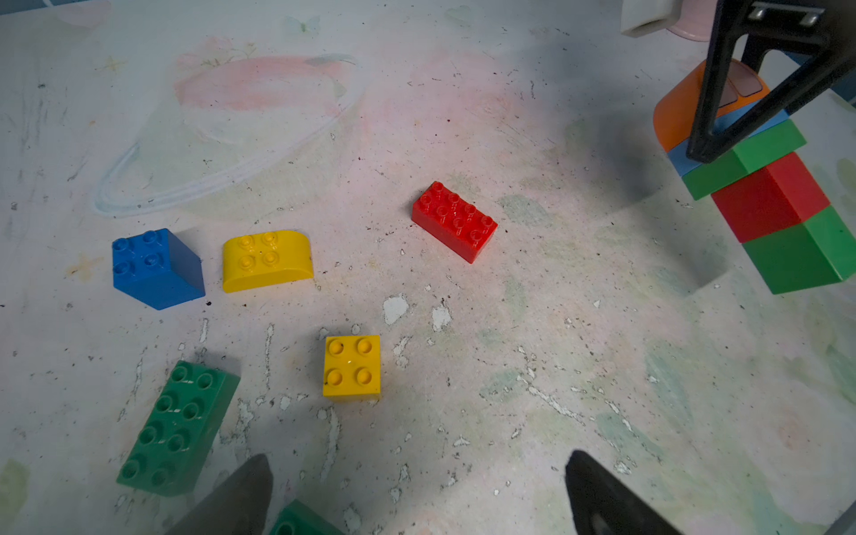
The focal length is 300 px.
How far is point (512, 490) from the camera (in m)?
0.189
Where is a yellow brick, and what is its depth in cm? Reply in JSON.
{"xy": [265, 259], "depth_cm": 21.3}
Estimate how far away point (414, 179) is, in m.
0.275
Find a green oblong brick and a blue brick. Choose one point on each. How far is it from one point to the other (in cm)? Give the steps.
Green oblong brick: at (735, 160), depth ≈ 17.5 cm
Blue brick: at (156, 266), depth ≈ 18.5 cm
Offset in the image plane ≈ 35.1 cm
Depth offset = 18.5 − 17.5 = 1.0 cm
Distance = √(offset in the image plane² + depth offset²) = √(35.1² + 1.0²) = 35.1 cm
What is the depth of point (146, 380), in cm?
19.7
